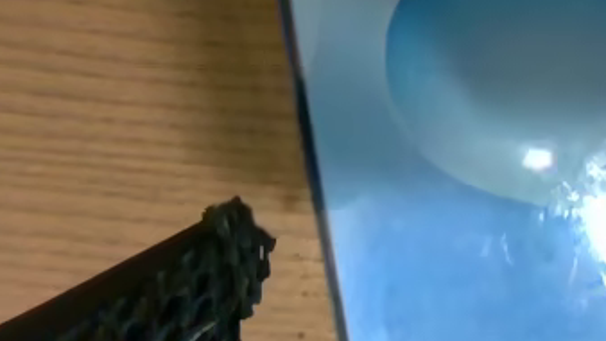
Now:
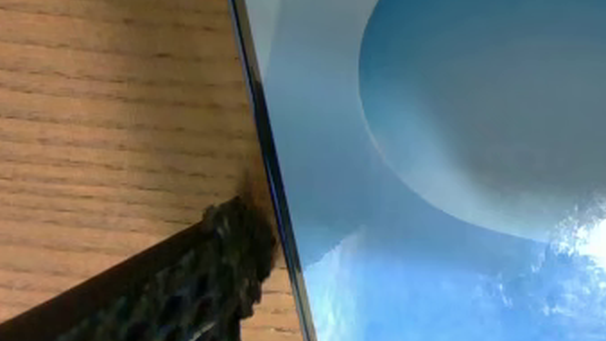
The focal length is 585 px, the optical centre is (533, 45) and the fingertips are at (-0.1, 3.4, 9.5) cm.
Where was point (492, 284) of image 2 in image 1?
[496, 244]
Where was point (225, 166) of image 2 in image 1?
[264, 142]
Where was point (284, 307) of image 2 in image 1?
[311, 272]
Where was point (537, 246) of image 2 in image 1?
[536, 209]
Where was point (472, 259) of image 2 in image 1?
[481, 221]
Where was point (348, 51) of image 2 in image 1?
[377, 36]
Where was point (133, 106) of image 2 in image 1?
[185, 89]
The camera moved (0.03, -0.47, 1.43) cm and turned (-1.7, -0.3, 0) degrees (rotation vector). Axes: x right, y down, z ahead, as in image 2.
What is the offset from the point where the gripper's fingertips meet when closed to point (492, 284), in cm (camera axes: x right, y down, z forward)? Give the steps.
Same point in image 1: (496, 244)
Lens distortion: small
Corrected for the turn = (496, 244) rotated by (1.7, 0.3, 0) degrees = (499, 225)
Parallax in y = 225 − 284 = -59 px
Pixels from centre = 225 − 45 = 180 px
Depth = (focal length × move down − pixels from centre × move ahead) / parallax = (585 × (-0.47) − 180 × 1.43) / (-59) = (-274.95 − 257.4) / (-59) = -532.35 / (-59) = 9.0 cm
Right of the camera = (x − centre x) × depth / focal length = (492 − 533) × 9.0 / 585 = -0.6 cm
Down from the camera = (y − centre y) × depth / focal length = (284 − 45) × 9.0 / 585 = 3.7 cm
From the fingertips = (right, down, depth) − fingertips = (-0.6, 3.7, 9.0) − (-0.1, 3.4, 9.5) = (-0.5, 0.3, -0.5) cm
Between the fingers? yes
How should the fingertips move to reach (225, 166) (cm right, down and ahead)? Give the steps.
Same point in image 1: (264, 142)
Lens distortion: small
Corrected for the turn = (264, 142) rotated by (1.7, 0.3, 0) degrees = (269, 124)
Parallax in x = 269 − 225 = 44 px
Pixels from centre = 269 − 533 = -264 px
Depth = (focal length × move right − pixels from centre × move ahead) / parallax = (585 × 0.03 − (-264) × 1.43) / 44 = (17.55 − (-377.52)) / 44 = 395.07 / 44 = 9.0 cm
Right of the camera = (x − centre x) × depth / focal length = (225 − 533) × 9.0 / 585 = -4.7 cm
Down from the camera = (y − centre y) × depth / focal length = (166 − 45) × 9.0 / 585 = 1.9 cm
From the fingertips = (right, down, depth) − fingertips = (-4.7, 1.9, 9.0) − (-0.1, 3.4, 9.5) = (-4.6, -1.5, -0.5) cm
Between the fingers? maybe
